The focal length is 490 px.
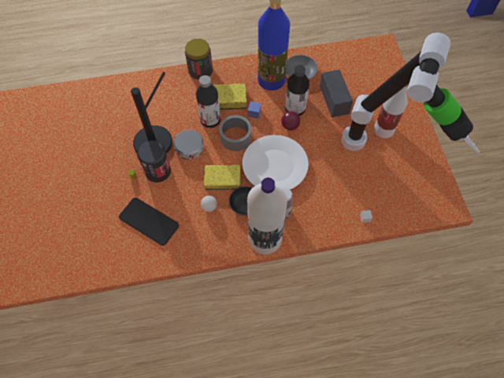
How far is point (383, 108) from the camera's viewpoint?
1.331 meters

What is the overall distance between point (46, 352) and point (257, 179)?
1.213 metres

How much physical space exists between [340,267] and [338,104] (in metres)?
0.902

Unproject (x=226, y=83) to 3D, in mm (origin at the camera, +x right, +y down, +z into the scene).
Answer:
(-80, -331, 1519)

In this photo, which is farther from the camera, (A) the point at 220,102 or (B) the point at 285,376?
(B) the point at 285,376

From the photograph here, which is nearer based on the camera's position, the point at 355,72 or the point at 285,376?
the point at 355,72

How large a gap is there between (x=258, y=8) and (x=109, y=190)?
1.822 metres

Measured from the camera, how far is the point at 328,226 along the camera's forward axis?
1298 millimetres

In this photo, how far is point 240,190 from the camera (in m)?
1.333

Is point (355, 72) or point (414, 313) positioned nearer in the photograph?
point (355, 72)

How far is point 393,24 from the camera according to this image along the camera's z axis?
8.915 ft

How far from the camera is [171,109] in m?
1.473

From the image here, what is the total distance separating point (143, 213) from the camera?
1308mm

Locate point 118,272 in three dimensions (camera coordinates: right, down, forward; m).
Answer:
(-0.341, 0.214, 1.242)

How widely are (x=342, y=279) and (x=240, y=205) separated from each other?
90.8 cm

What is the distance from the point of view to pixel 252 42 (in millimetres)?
2661

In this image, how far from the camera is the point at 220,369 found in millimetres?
1895

